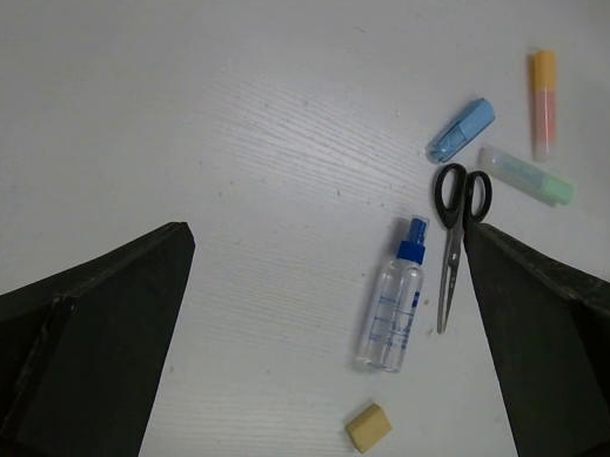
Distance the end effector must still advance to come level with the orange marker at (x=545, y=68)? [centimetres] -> around 31.5 cm
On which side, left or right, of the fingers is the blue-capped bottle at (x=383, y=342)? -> right
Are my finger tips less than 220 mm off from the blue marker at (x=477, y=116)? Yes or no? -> no
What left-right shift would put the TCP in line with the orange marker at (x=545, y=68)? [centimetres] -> 21.8 cm to the right
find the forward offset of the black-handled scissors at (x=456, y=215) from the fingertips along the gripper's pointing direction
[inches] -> around 6.5 in
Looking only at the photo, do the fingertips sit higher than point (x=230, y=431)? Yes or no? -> yes
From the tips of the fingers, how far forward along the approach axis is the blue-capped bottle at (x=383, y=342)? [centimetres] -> around 5.2 cm
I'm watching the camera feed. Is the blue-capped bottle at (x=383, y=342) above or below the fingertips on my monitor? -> below
